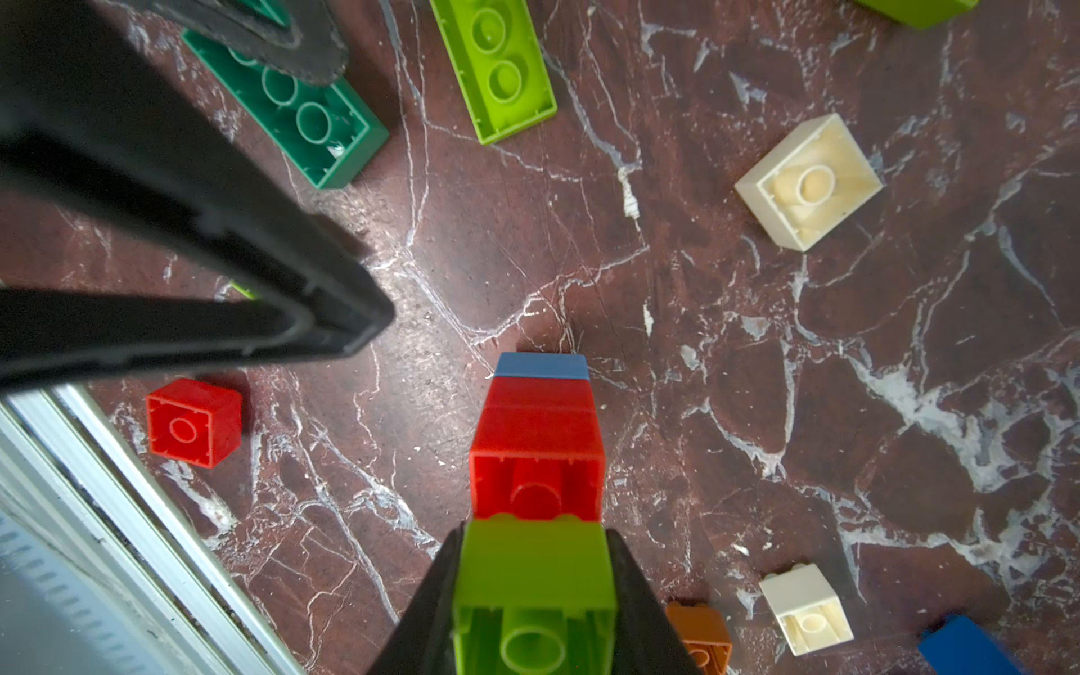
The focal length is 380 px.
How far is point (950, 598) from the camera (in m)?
0.220
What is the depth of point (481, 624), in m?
0.078
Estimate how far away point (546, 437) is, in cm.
9.1
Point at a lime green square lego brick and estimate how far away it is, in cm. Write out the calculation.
Location: (489, 34)
Opposite edges: (455, 73), (538, 46)
Span in pixels = √((538 − 455)² + (73 − 46)²) = 87 px
True span ≈ 3.2 cm
Distance = focal length × true span ÷ span in pixels = 380 × 3.2 ÷ 87 = 14.0 cm
